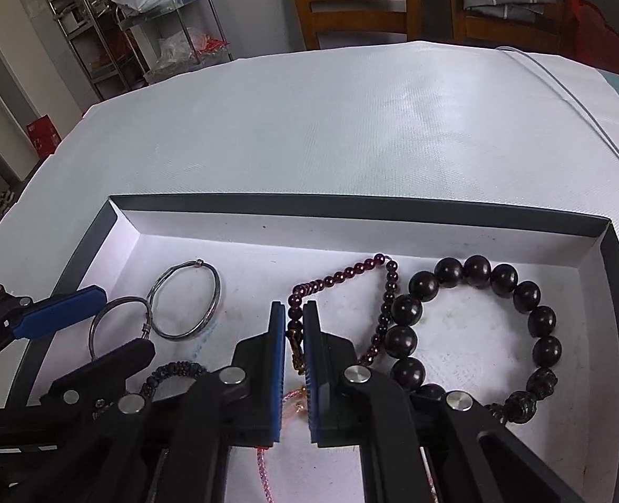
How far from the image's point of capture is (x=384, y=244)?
16.0 cm

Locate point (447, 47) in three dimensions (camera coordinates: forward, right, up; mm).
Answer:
(305, 169, 238)

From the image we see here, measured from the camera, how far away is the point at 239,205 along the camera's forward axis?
0.162m

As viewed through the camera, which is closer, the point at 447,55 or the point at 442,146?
the point at 442,146

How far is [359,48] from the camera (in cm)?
33.0

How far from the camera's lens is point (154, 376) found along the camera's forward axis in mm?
145

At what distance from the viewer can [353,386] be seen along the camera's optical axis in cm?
7.6

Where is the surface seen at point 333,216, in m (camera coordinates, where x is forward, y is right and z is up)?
(0.153, 0.012, 0.017)

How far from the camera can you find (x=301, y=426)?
125mm

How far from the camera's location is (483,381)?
120 mm

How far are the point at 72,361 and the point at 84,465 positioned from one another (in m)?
0.150

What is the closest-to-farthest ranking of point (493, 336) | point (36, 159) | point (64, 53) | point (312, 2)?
point (493, 336), point (312, 2), point (64, 53), point (36, 159)

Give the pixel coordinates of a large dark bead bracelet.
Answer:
[541,311]

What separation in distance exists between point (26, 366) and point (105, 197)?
18.3cm

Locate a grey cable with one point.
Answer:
(610, 142)

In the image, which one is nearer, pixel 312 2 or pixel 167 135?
pixel 167 135

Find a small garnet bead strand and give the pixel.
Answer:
[347,270]

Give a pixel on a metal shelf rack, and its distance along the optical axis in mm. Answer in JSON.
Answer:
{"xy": [147, 31], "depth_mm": 939}

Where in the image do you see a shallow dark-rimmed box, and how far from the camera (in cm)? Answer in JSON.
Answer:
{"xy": [347, 210], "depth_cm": 14.8}

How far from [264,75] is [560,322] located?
0.360 m

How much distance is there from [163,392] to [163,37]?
1.302 m

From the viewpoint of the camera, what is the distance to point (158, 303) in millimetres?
175
